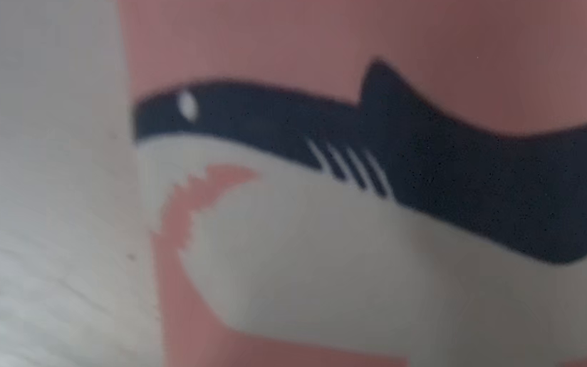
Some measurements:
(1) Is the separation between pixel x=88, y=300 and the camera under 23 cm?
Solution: Yes
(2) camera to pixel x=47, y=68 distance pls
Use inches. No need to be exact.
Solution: 4
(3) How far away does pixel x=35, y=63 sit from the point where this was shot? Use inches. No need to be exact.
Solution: 4
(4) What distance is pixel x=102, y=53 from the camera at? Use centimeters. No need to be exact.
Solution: 11
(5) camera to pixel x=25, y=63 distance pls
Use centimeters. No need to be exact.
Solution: 11
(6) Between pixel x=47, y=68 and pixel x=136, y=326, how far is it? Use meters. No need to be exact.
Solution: 0.05
